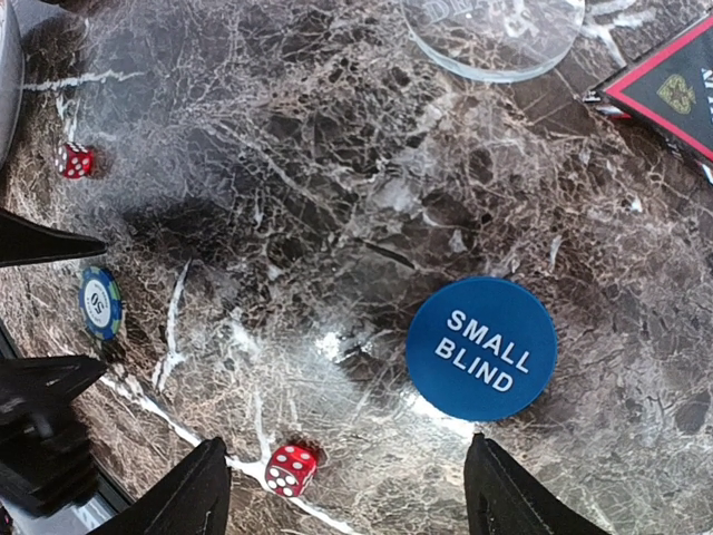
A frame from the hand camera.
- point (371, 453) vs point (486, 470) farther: point (371, 453)
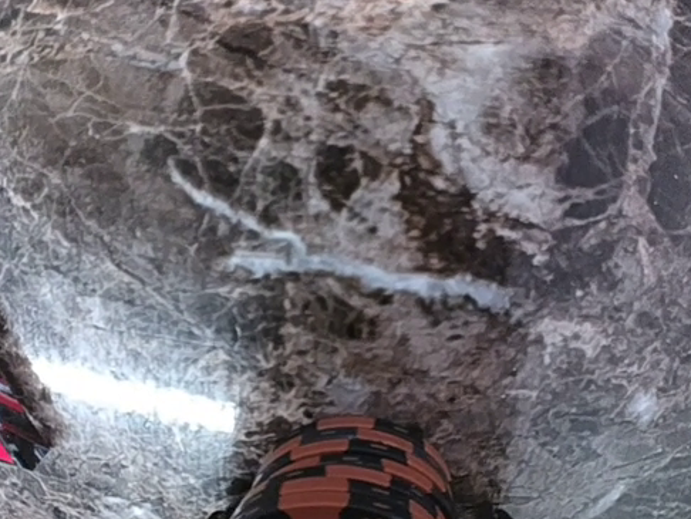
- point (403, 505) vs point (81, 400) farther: point (81, 400)
